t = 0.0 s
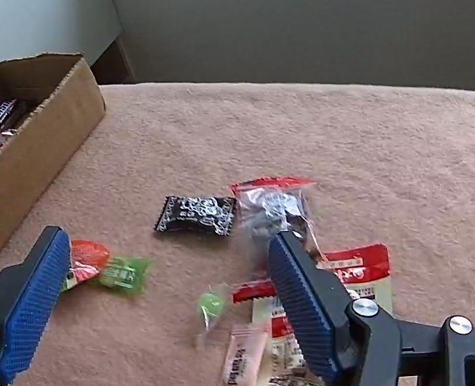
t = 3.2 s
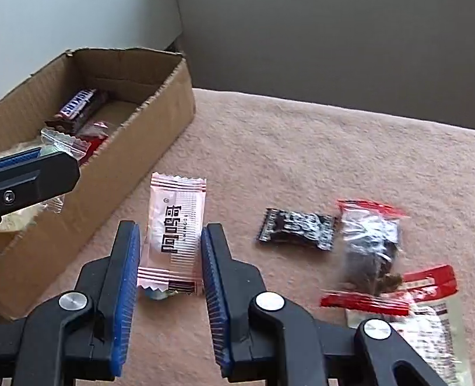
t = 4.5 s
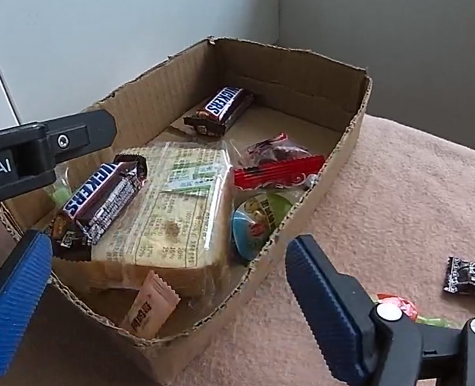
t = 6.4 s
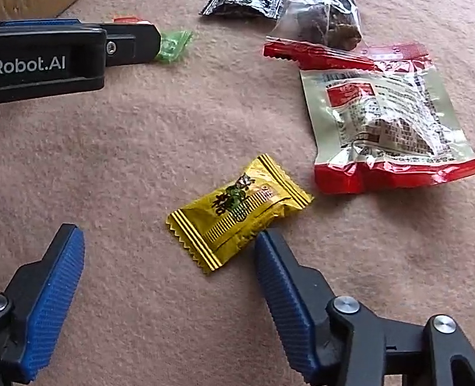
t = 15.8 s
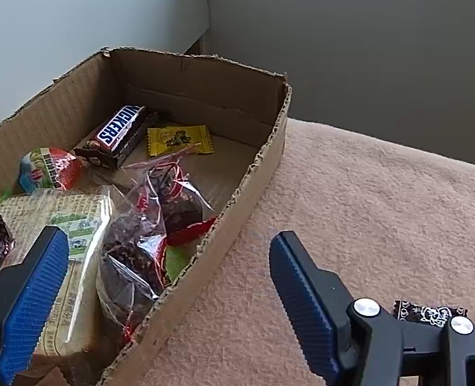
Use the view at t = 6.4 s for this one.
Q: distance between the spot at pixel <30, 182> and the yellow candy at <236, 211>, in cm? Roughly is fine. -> 10 cm
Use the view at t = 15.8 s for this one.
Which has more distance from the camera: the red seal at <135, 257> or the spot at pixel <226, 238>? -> the spot at pixel <226, 238>
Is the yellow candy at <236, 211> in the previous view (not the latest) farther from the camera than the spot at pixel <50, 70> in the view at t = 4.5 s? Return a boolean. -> false
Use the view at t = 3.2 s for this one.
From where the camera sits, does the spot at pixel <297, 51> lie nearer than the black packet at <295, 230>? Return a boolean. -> false
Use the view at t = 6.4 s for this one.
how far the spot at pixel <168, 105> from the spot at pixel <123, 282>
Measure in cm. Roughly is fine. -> 9 cm
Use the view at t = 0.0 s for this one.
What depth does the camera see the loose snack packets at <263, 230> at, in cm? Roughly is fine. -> 19 cm
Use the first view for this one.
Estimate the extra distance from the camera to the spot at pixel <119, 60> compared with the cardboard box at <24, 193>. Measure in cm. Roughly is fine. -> 56 cm
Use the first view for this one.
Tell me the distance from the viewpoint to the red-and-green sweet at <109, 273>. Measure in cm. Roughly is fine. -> 21 cm
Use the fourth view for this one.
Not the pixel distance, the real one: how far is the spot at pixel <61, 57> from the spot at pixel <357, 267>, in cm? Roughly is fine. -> 12 cm
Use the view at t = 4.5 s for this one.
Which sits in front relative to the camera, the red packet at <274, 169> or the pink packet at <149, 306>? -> the pink packet
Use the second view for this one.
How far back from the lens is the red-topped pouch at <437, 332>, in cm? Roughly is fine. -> 18 cm
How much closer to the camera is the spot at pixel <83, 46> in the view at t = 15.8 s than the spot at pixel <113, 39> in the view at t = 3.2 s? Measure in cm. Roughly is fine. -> 19 cm
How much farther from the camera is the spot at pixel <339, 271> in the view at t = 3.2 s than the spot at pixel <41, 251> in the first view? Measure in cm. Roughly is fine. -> 13 cm
